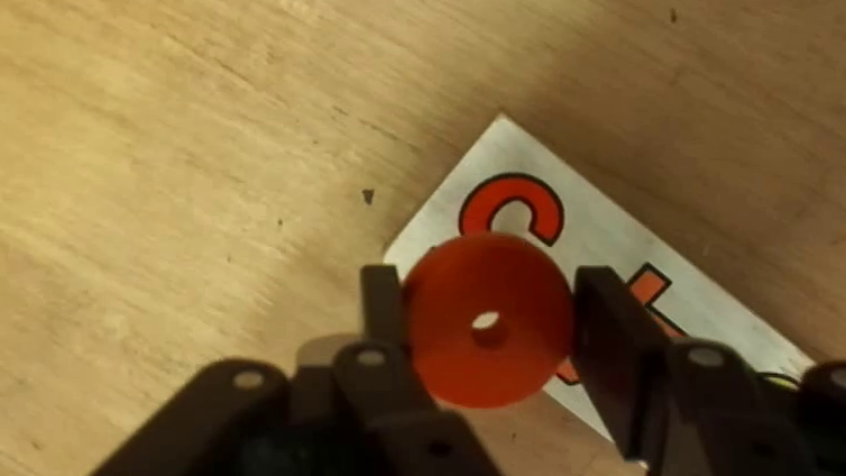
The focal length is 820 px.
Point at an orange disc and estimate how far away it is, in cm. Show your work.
Position in the image: (485, 287)
Edges: (479, 234), (501, 405)
Size in the image = sqrt((501 - 479)^2 + (405 - 234)^2) = 172 px
Physical size ≈ 3.5 cm
Distance from the camera = focal length * physical size / size in the image = 820 * 3.5 / 172 = 16.7 cm
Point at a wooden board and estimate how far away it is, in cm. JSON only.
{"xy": [1, 166], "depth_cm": 25.3}
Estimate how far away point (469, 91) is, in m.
0.229
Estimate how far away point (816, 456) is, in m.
0.115
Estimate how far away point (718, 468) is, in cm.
9.3
